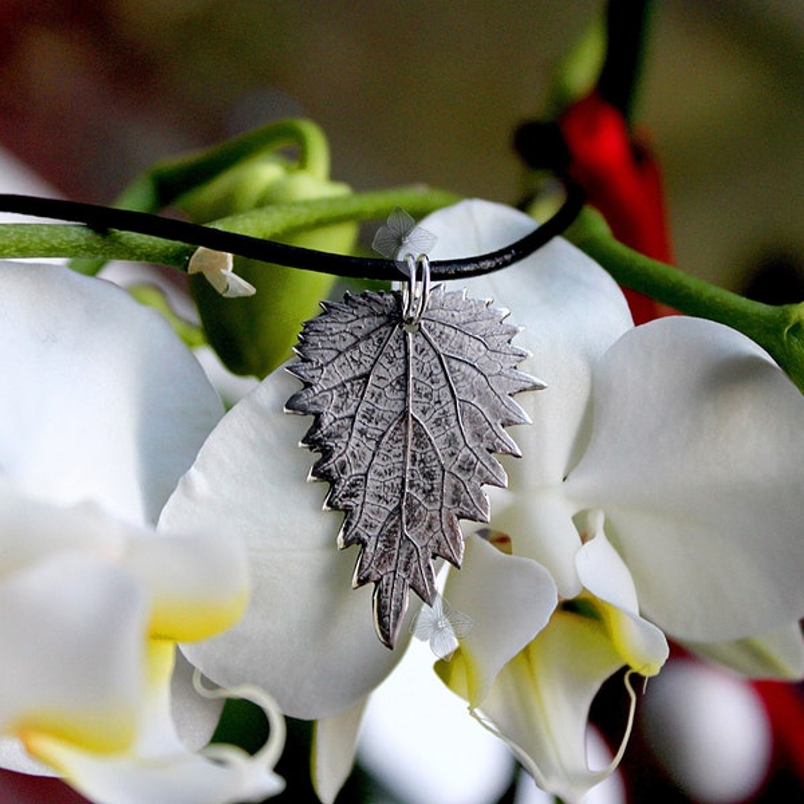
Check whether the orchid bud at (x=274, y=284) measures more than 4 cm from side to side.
No.
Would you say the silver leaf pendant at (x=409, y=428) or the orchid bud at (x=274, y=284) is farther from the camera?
The orchid bud.
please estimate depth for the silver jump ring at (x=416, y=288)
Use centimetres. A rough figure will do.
Approximately 18 cm.
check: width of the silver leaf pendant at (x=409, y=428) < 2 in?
Yes.
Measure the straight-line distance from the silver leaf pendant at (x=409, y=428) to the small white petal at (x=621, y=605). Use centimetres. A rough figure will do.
Approximately 3 cm.
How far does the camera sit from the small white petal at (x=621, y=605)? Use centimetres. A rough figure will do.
Approximately 17 cm.
